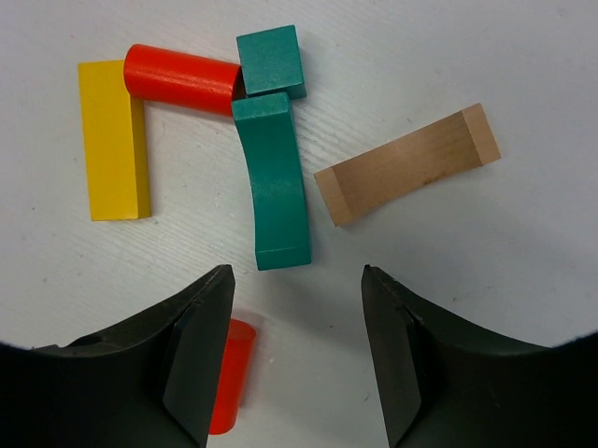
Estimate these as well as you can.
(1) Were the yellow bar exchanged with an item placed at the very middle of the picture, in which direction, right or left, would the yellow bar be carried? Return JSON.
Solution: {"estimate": "right"}
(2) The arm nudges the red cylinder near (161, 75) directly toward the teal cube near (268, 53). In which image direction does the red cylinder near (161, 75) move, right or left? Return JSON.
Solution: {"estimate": "right"}
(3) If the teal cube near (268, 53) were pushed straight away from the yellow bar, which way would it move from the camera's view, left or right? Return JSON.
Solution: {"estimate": "right"}
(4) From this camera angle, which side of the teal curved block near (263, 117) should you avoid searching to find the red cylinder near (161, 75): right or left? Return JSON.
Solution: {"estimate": "right"}
